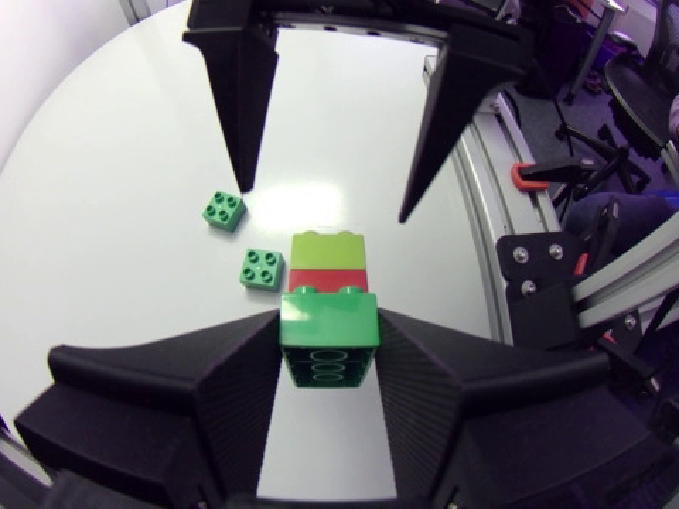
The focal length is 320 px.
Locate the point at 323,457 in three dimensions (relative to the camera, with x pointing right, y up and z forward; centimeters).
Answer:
(-1.1, -16.5, 22.3)

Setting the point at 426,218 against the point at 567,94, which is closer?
the point at 426,218

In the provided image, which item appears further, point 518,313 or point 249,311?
point 249,311

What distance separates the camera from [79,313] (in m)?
0.271

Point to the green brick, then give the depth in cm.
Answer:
(328, 337), 10.3 cm

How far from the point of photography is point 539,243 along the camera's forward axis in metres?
0.237

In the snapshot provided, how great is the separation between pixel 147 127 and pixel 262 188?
23.0 centimetres

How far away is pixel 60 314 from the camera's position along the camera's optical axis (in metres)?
0.270

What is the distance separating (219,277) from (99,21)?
1076 millimetres

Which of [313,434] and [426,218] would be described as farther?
[426,218]

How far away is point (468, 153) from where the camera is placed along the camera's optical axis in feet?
0.939

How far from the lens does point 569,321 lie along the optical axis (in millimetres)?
165

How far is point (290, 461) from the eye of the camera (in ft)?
0.726

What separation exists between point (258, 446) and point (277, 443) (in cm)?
18.9

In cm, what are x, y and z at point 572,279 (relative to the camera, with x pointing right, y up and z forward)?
(15.8, -2.0, 17.6)

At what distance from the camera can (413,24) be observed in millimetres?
106

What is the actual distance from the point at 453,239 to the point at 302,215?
14.8cm

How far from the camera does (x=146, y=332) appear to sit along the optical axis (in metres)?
0.265
